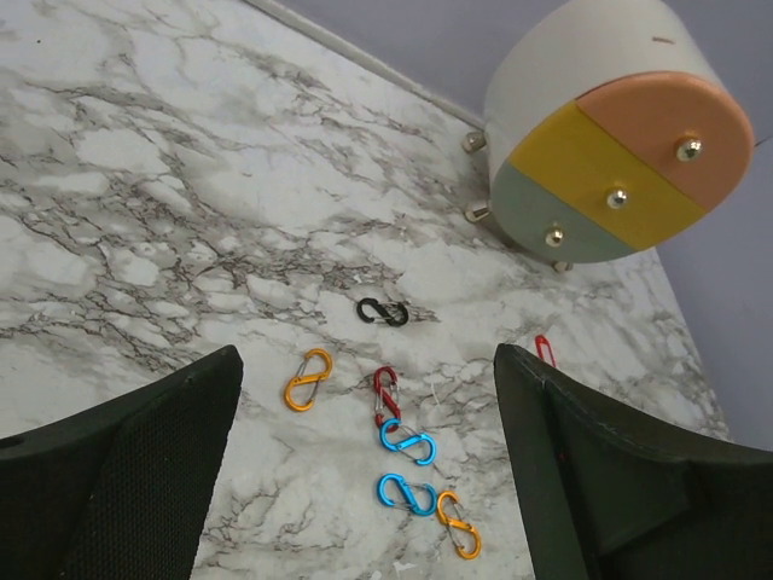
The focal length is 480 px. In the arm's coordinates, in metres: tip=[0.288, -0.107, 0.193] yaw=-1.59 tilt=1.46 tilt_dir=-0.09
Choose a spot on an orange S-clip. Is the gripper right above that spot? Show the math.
Orange S-clip: pixel (302, 380)
Where the gripper would land: (207, 469)
Offset right in the picture ≈ 0.052 m
Offset up in the picture ≈ 0.067 m
Picture right, in the arm's axes = (cos(yaw), sin(yaw)) = (cos(-1.59), sin(-1.59)) = (-0.019, -1.000)
Picture up, in the arm's axes = (-sin(yaw), cos(yaw)) = (1.000, -0.019)
Move = offset right × picture right + offset up × picture up = 0.052 × (-0.019, -1.000) + 0.067 × (1.000, -0.019) = (0.066, -0.053) m
Target = tip + move = (0.288, -0.107) + (0.066, -0.053) = (0.354, -0.160) m
Distance to move = √(0.066² + (-0.053)²) = 0.085 m
Lined up (within 0.02 m)? 0.085 ≥ 0.02, so no
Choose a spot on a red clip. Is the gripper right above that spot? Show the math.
Red clip: pixel (384, 393)
Where the gripper would land: (207, 469)
Offset right in the picture ≈ 0.121 m
Offset up in the picture ≈ 0.071 m
Picture right, in the arm's axes = (cos(yaw), sin(yaw)) = (cos(-1.59), sin(-1.59)) = (-0.019, -1.000)
Picture up, in the arm's axes = (-sin(yaw), cos(yaw)) = (1.000, -0.019)
Move = offset right × picture right + offset up × picture up = 0.121 × (-0.019, -1.000) + 0.071 × (1.000, -0.019) = (0.069, -0.122) m
Target = tip + move = (0.288, -0.107) + (0.069, -0.122) = (0.357, -0.229) m
Distance to move = √(0.069² + (-0.122)²) = 0.140 m
Lined up (within 0.02 m)? 0.140 ≥ 0.02, so no
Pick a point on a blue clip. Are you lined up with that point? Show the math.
Blue clip: pixel (417, 438)
Where the gripper would land: (207, 469)
Offset right in the picture ≈ 0.149 m
Offset up in the picture ≈ 0.040 m
Picture right, in the arm's axes = (cos(yaw), sin(yaw)) = (cos(-1.59), sin(-1.59)) = (-0.019, -1.000)
Picture up, in the arm's axes = (-sin(yaw), cos(yaw)) = (1.000, -0.019)
Move = offset right × picture right + offset up × picture up = 0.149 × (-0.019, -1.000) + 0.040 × (1.000, -0.019) = (0.037, -0.150) m
Target = tip + move = (0.288, -0.107) + (0.037, -0.150) = (0.325, -0.257) m
Distance to move = √(0.037² + (-0.150)²) = 0.154 m
Lined up (within 0.02 m)? 0.154 ≥ 0.02, so no
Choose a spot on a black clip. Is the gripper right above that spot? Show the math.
Black clip: pixel (388, 317)
Where the gripper would land: (207, 469)
Offset right in the picture ≈ 0.124 m
Offset up in the picture ≈ 0.141 m
Picture right, in the arm's axes = (cos(yaw), sin(yaw)) = (cos(-1.59), sin(-1.59)) = (-0.019, -1.000)
Picture up, in the arm's axes = (-sin(yaw), cos(yaw)) = (1.000, -0.019)
Move = offset right × picture right + offset up × picture up = 0.124 × (-0.019, -1.000) + 0.141 × (1.000, -0.019) = (0.139, -0.127) m
Target = tip + move = (0.288, -0.107) + (0.139, -0.127) = (0.427, -0.234) m
Distance to move = √(0.139² + (-0.127)²) = 0.188 m
Lined up (within 0.02 m)? 0.188 ≥ 0.02, so no
